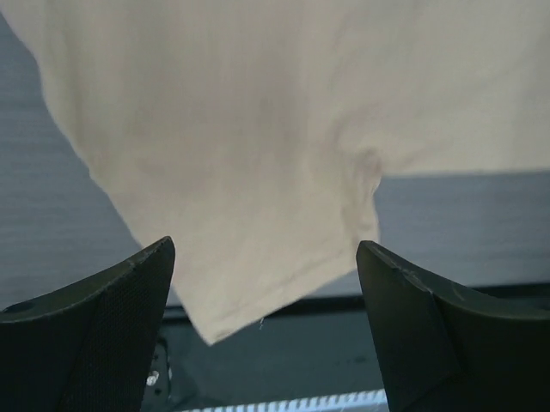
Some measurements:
The side offset from the fingertips to the tan cloth at (239,126) works out to 0.023 meters left.
The tan cloth at (239,126) sits 0.255 meters from the camera.
